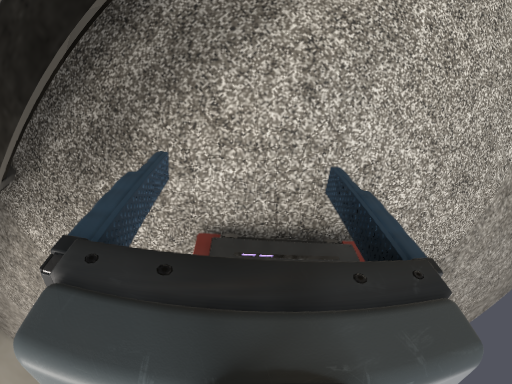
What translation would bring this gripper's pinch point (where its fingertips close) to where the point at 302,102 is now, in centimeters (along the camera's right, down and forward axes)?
(12.5, -21.5, 44.1)

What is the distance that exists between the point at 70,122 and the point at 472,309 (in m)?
2.376

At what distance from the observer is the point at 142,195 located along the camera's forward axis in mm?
145

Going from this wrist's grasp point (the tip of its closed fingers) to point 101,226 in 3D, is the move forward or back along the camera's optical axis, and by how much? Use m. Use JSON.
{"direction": "back", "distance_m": 0.107}

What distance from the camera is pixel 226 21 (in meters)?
0.544

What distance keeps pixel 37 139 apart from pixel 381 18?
1090mm

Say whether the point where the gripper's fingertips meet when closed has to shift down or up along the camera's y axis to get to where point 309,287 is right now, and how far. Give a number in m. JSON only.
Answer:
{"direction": "down", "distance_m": 0.042}

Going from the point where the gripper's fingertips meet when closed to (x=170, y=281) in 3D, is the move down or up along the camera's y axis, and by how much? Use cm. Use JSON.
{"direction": "down", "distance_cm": 4.0}

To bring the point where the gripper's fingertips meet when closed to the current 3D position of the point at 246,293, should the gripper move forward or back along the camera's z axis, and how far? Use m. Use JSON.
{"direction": "back", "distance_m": 0.142}

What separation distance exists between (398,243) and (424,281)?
0.134 feet

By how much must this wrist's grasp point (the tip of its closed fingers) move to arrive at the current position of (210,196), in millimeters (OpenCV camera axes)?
(-129, 29, 565)

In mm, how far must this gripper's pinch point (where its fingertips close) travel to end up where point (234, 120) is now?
493

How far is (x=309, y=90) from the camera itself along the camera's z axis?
0.634 metres

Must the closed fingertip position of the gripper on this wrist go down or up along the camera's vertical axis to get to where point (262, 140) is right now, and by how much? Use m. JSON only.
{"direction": "up", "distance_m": 0.122}

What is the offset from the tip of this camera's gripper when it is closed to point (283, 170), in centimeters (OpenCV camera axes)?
(8.2, -4.5, 53.3)

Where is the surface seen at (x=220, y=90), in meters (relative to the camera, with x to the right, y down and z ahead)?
(-0.089, -0.255, 0.628)

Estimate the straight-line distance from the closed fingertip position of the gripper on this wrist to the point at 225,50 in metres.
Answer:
0.501

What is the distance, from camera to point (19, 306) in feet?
3.693

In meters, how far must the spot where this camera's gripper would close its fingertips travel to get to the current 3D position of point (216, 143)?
0.511

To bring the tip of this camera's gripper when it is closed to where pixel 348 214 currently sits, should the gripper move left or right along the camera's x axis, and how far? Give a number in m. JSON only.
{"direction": "right", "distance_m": 0.065}
